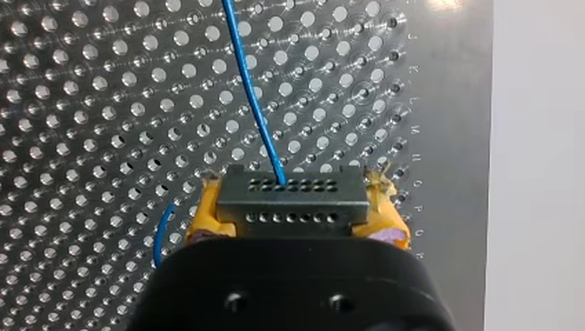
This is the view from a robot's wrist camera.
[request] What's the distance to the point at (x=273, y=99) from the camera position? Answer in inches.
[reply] 10.8 in
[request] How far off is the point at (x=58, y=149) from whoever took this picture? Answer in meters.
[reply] 0.290 m
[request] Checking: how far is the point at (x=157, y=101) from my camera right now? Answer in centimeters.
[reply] 27.6 cm
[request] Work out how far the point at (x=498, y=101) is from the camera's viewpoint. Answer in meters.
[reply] 0.280 m
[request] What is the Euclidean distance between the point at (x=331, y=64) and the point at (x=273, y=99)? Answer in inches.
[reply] 1.7 in
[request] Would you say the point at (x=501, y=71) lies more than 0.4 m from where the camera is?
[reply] no
